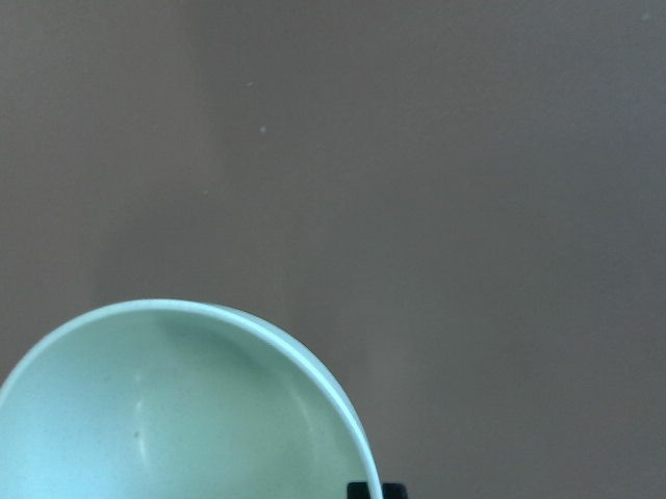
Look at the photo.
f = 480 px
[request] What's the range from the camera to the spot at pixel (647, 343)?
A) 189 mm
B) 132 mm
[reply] A)
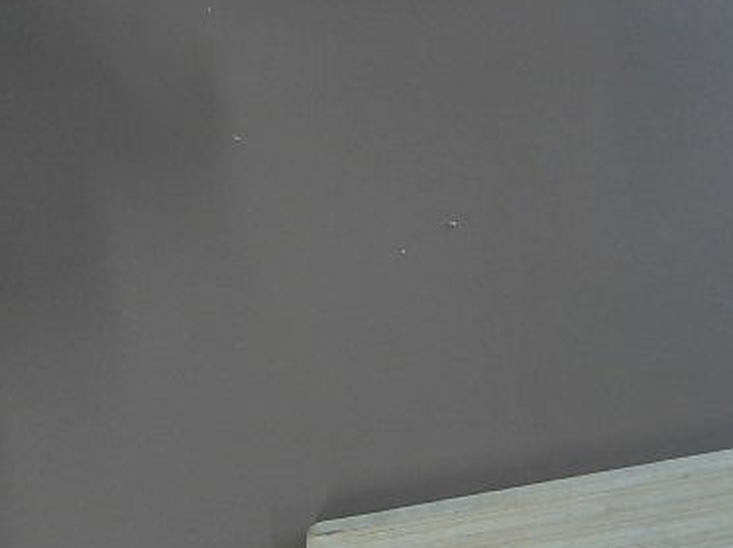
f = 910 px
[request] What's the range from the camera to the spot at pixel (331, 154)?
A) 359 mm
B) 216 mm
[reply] A)
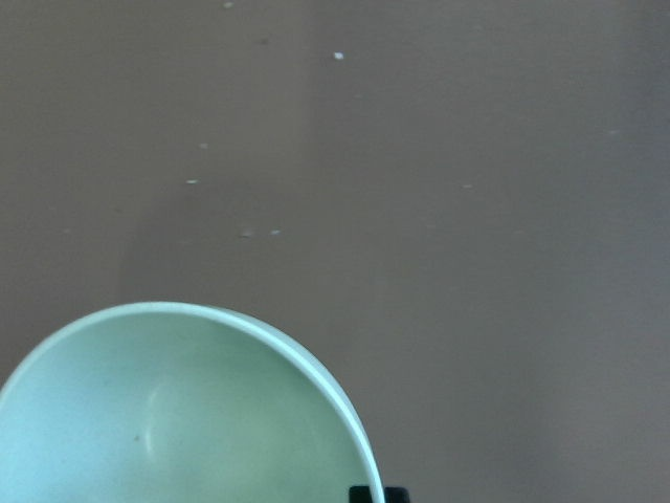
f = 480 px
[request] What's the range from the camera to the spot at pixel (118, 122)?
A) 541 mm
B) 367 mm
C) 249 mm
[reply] C)
